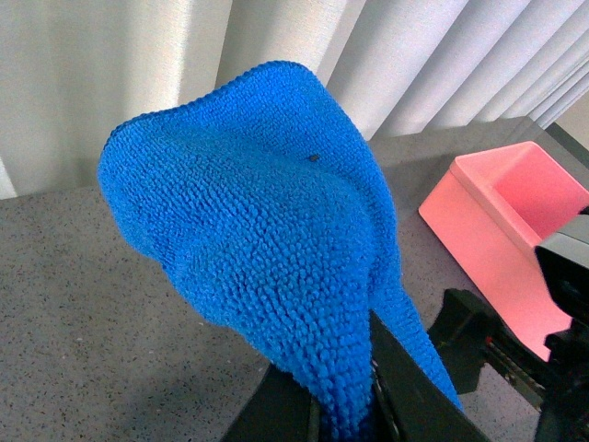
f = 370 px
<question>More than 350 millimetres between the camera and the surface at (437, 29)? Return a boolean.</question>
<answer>true</answer>
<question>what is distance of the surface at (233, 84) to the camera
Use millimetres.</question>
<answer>Somewhere near 136 millimetres.</answer>
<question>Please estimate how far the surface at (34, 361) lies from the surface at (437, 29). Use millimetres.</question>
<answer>Around 580 millimetres.</answer>
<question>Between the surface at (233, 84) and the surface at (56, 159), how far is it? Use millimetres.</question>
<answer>~316 millimetres</answer>
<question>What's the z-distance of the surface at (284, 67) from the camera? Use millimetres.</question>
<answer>It's roughly 142 millimetres from the lens.</answer>
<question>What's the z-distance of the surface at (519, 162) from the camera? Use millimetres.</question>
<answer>620 millimetres, roughly.</answer>
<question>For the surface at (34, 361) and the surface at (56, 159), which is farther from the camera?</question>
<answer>The surface at (56, 159).</answer>
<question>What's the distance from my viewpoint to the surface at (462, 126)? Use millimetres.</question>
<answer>838 millimetres, roughly.</answer>
